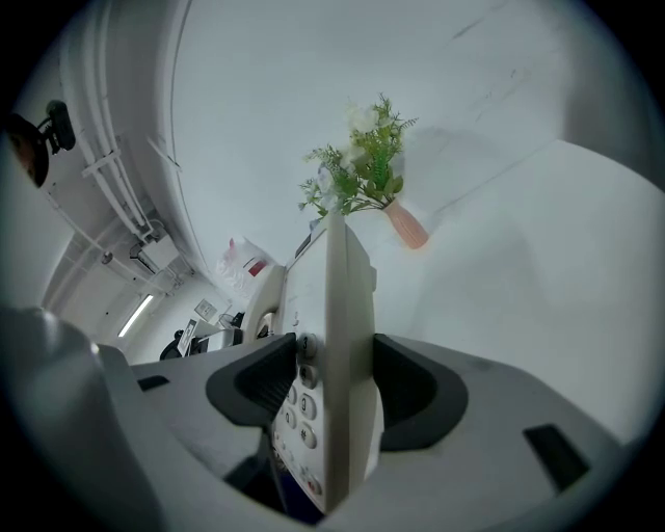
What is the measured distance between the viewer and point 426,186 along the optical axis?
1.174 feet

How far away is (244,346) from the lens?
79mm

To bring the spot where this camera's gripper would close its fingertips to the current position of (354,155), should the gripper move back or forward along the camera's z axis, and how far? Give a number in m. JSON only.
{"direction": "forward", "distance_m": 0.149}

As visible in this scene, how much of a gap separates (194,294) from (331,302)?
17.872 feet

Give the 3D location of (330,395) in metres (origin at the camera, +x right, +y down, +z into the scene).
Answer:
(-0.001, 0.077, 0.073)

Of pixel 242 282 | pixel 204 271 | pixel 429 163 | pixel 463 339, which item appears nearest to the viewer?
pixel 463 339

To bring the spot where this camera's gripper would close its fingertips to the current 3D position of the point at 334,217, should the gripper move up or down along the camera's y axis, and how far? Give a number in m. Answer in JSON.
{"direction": "up", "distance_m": 0.084}

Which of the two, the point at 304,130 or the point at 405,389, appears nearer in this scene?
the point at 405,389

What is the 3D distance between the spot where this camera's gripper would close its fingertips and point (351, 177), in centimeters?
25.7

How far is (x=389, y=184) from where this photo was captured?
293mm

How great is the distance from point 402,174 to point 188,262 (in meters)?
5.261

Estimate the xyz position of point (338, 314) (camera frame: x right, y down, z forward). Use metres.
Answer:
(0.004, 0.033, 0.092)

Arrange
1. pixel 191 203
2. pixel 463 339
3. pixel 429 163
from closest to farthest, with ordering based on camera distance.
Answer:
pixel 463 339 → pixel 429 163 → pixel 191 203

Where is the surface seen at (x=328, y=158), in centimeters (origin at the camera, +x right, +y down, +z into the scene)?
(-0.6, -20.0, 27.9)

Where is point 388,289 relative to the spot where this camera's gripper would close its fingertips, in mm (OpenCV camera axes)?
(139, 17, 247)

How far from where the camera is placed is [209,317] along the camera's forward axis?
3.624m

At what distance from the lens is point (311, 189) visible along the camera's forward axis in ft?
1.188

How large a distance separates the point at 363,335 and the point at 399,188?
1.074 feet

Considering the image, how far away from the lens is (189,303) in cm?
348.2

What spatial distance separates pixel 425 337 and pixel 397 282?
159 mm

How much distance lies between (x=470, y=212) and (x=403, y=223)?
157mm

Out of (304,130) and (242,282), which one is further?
(242,282)

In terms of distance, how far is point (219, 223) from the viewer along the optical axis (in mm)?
1066

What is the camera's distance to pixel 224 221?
100.0 cm

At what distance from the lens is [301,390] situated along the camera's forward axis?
3.68 inches

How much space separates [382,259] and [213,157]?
94.4 centimetres

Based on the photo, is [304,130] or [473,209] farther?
[304,130]
